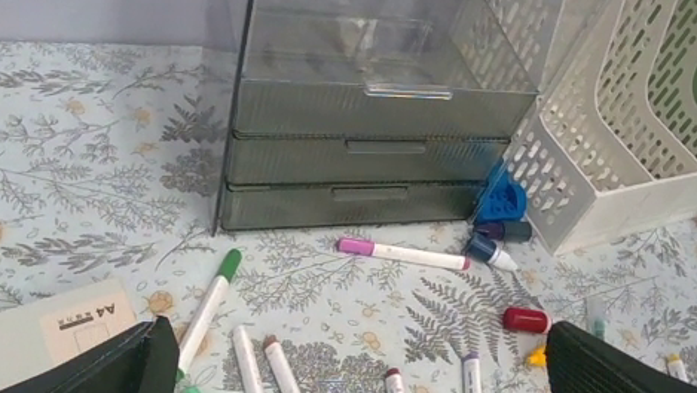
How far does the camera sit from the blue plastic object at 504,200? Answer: around 24.9 in
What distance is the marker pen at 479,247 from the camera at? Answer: around 23.4 in
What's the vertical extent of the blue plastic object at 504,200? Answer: around 2.3 in
